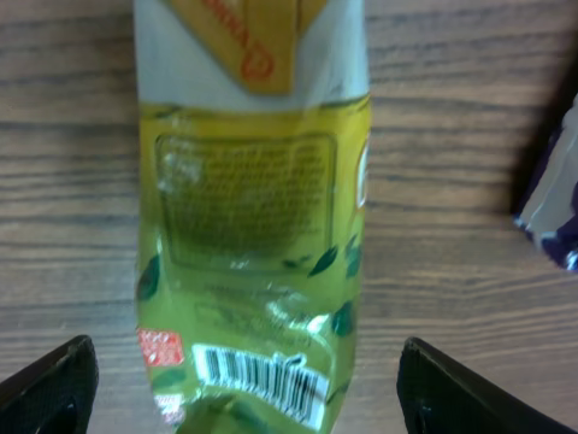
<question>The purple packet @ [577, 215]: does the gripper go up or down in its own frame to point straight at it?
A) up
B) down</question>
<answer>A</answer>
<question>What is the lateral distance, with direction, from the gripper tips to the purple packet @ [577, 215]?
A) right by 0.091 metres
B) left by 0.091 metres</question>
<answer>A</answer>
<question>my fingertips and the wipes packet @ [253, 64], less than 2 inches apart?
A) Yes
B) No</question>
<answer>B</answer>
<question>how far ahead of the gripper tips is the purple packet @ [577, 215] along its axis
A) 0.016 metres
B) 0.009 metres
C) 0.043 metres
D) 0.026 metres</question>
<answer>D</answer>
